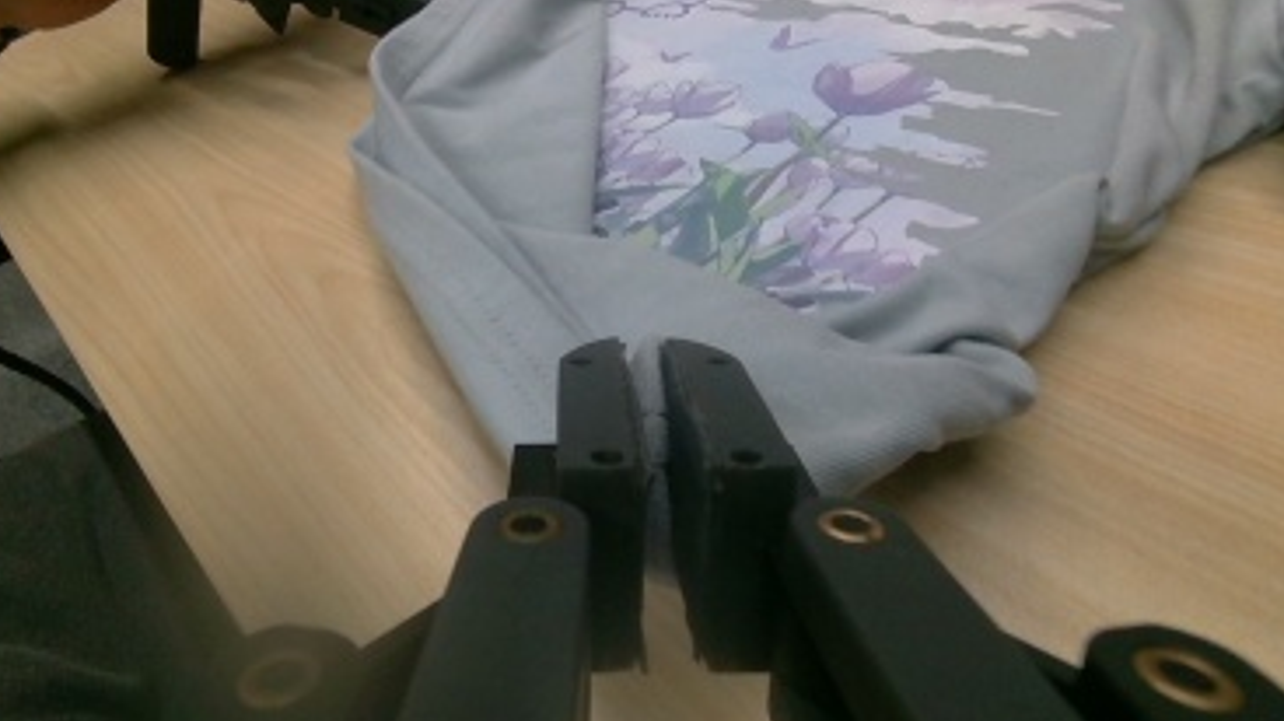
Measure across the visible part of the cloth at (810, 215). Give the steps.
True span: about 19.1 cm
Edges: (372, 215), (1159, 215)
Apparent span = 1159 - 372 = 787 px
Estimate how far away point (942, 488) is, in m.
0.14
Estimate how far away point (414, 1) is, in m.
0.31
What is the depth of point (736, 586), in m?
0.08
